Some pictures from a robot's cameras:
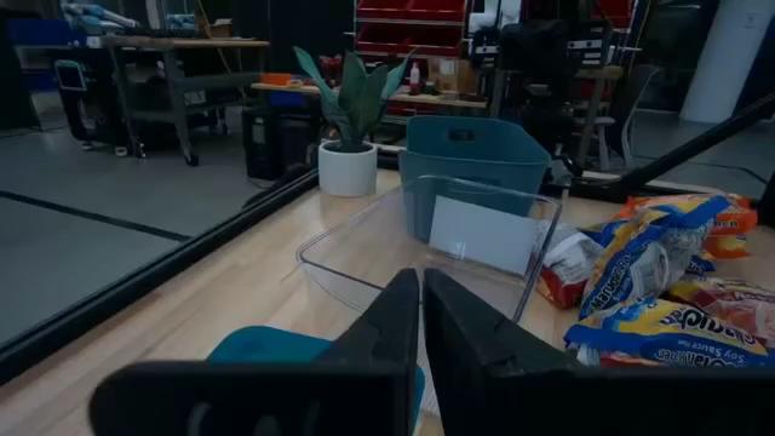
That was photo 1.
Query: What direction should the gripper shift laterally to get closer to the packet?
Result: right
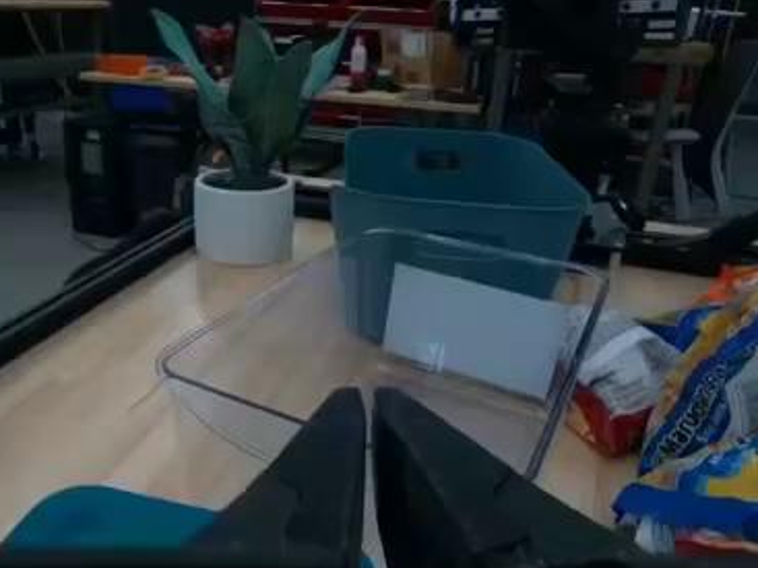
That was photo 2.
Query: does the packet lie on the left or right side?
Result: right
